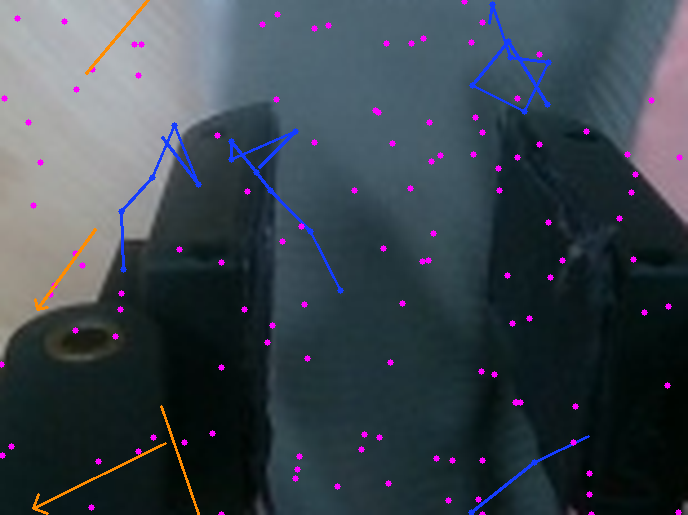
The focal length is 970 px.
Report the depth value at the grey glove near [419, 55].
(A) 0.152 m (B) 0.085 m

A

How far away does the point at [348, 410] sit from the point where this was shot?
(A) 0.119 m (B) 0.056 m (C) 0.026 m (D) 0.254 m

A

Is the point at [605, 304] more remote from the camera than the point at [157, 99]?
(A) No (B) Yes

A

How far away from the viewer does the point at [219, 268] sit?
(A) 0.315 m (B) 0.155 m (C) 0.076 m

C

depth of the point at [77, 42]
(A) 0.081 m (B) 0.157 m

B

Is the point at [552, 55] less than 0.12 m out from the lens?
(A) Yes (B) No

B

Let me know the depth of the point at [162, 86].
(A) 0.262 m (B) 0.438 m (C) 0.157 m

C

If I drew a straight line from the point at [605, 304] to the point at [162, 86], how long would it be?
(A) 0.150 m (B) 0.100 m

B

